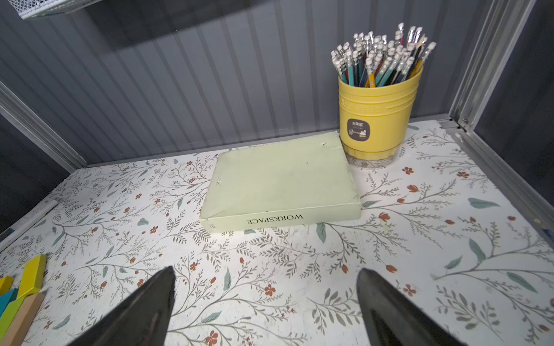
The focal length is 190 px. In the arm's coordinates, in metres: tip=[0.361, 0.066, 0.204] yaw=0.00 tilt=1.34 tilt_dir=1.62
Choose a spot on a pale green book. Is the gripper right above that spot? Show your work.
Pale green book: at (278, 184)
Going straight down, the gripper lands: below the image
Error right in the image ≈ -0.018 m
Error up in the image ≈ 0.215 m
Image right, in the arm's axes = (cos(yaw), sin(yaw)) = (cos(0.00), sin(0.00)) = (1.000, 0.000)
Image up, in the arm's axes = (-sin(yaw), cos(yaw)) = (0.000, 1.000)
Move = error right × image right + error up × image up = -0.018 × (1.000, 0.000) + 0.215 × (0.000, 1.000) = (-0.018, 0.215) m
New position = tip + move = (0.361, 0.066) + (-0.018, 0.215) = (0.343, 0.281) m
Length of the move = √((-0.018)² + 0.215²) = 0.216 m
Lined up (within 0.02 m)? 0.216 ≥ 0.02, so no
